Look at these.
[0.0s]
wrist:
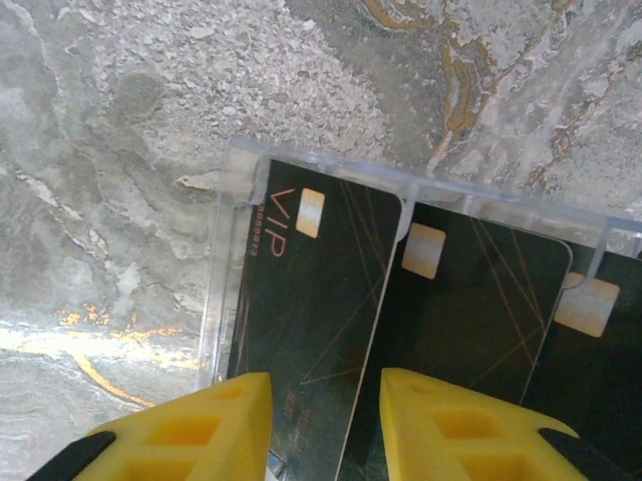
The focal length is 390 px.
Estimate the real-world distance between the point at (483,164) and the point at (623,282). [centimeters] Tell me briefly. 8.1 cm
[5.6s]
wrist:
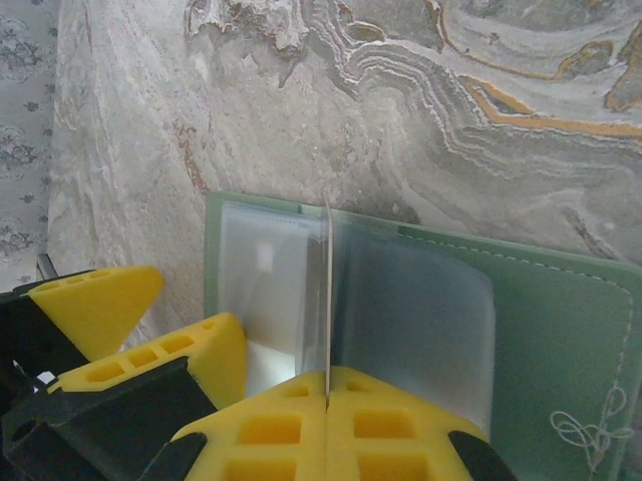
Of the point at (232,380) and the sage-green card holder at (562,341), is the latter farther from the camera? no
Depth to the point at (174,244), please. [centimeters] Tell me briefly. Depth: 22.5 cm.
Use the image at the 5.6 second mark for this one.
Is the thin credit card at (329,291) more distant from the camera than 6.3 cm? yes
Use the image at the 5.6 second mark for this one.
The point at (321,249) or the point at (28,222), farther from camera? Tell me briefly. Probably the point at (28,222).
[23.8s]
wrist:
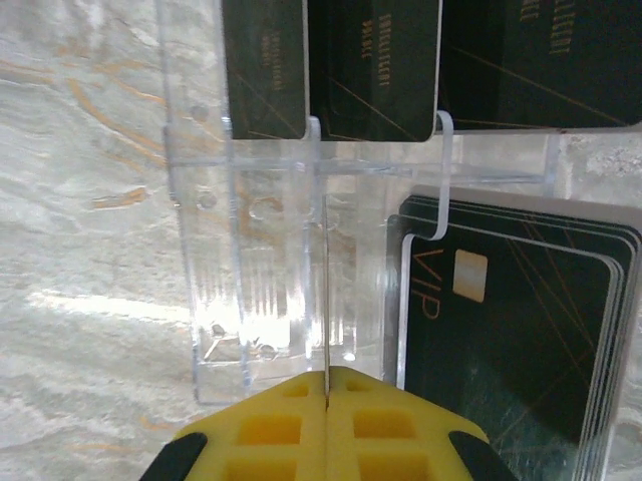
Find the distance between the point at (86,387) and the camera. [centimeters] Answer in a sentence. The point at (86,387) sits about 19.0 cm away.
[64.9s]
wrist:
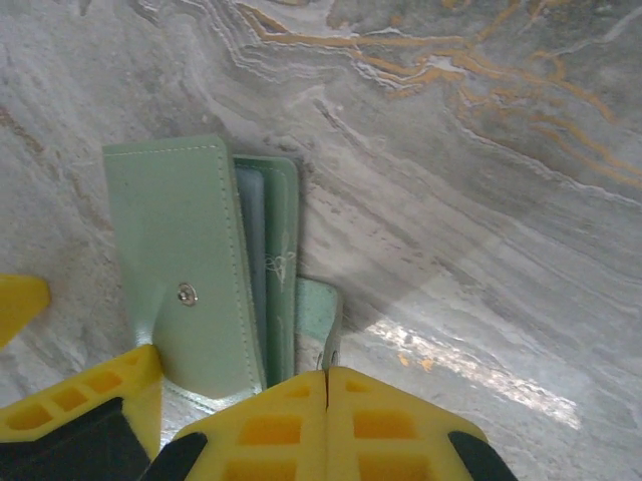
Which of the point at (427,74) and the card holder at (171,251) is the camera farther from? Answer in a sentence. That would be the card holder at (171,251).
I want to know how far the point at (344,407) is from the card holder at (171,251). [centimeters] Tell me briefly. Estimated: 8.8 cm.
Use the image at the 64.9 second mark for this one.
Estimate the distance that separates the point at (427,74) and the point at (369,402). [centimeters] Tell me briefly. Looks like 8.7 cm.
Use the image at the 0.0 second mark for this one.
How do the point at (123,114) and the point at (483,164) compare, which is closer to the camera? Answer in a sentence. The point at (123,114) is closer.
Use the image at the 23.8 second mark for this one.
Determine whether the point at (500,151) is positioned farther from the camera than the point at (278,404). yes
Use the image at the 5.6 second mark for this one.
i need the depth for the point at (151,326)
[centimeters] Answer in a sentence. It's 25.3 cm away.
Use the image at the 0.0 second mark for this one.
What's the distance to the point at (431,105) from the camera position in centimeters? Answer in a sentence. I'd say 12.9 cm.
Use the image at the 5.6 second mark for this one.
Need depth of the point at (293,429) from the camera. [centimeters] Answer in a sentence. The depth is 7.2 cm.
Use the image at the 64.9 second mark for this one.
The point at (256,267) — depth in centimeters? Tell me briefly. 13.4 cm from the camera.
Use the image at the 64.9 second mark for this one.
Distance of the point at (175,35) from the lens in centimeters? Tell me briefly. Close to 14.1 cm.
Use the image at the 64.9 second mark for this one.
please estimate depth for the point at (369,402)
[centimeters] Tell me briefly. About 7.4 cm.
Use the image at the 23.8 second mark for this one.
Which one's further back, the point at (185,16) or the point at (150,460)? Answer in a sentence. The farther one is the point at (150,460).
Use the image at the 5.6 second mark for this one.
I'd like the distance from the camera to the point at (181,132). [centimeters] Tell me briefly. Looks like 21.5 cm.
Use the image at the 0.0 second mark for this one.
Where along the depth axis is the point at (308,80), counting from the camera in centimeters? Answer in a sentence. Its depth is about 11.4 cm.
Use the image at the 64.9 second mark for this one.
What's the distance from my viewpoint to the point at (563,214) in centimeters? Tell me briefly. 10.3 cm.
